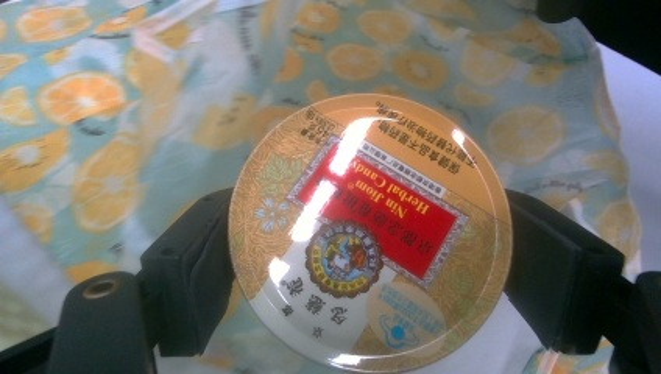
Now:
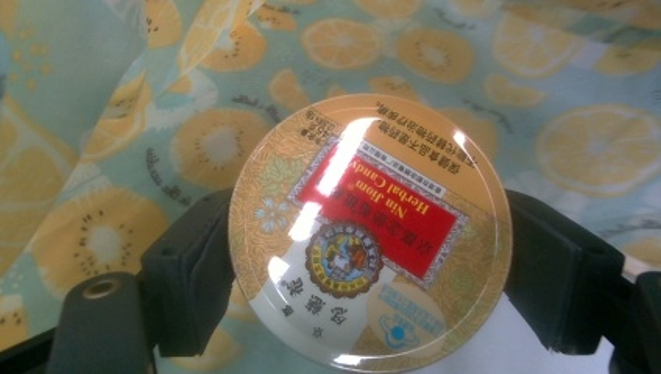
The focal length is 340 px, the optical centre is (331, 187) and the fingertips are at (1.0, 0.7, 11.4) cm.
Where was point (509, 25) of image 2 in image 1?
[471, 49]
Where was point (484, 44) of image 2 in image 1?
[454, 62]
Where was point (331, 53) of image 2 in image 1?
[346, 69]
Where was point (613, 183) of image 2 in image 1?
[531, 156]
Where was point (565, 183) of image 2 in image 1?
[503, 156]
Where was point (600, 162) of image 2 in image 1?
[525, 143]
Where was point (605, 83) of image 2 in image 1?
[530, 91]
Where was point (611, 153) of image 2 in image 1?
[532, 137]
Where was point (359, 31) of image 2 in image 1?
[366, 53]
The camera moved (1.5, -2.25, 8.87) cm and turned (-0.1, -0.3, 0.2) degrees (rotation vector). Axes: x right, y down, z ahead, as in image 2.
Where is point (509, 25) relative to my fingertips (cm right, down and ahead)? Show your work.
Match in image 1: (471, 49)
Lens distortion: small
Without the rotation = (471, 49) rotated by (0.1, 0.3, -0.2) degrees = (473, 48)
Shift in x = 473 − 509 = -36 px
Pixels from centre = 473 − 331 = 142 px
Depth = (focal length × move right − pixels from centre × move ahead) / shift = (340 × 1.5 − 142 × 8.87) / (-36) = (510 − 1259.54) / (-36) = -749.54 / (-36) = 20.8 cm
Right of the camera = (x − centre x) × depth / focal length = (509 − 331) × 20.8 / 340 = 10.9 cm
Down from the camera = (y − centre y) × depth / focal length = (25 − 187) × 20.8 / 340 = -9.9 cm
From the fingertips = (right, down, depth) − fingertips = (10.9, -9.9, 20.8) − (1.0, 0.7, 11.4) = (9.9, -10.6, 9.4) cm
Between the fingers? no
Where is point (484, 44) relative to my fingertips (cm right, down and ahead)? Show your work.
Match in image 1: (454, 62)
Lens distortion: small
Without the rotation = (454, 62) rotated by (0.1, 0.3, -0.2) degrees = (456, 61)
Shift in x = 456 − 484 = -28 px
Pixels from centre = 456 − 331 = 125 px
Depth = (focal length × move right − pixels from centre × move ahead) / shift = (340 × 1.5 − 125 × 8.87) / (-28) = (510 − 1108.75) / (-28) = -598.75 / (-28) = 21.4 cm
Right of the camera = (x − centre x) × depth / focal length = (484 − 331) × 21.4 / 340 = 9.6 cm
Down from the camera = (y − centre y) × depth / focal length = (44 − 187) × 21.4 / 340 = -9.0 cm
From the fingertips = (right, down, depth) − fingertips = (9.6, -9.0, 21.4) − (1.0, 0.7, 11.4) = (8.6, -9.7, 10.0) cm
Between the fingers? no
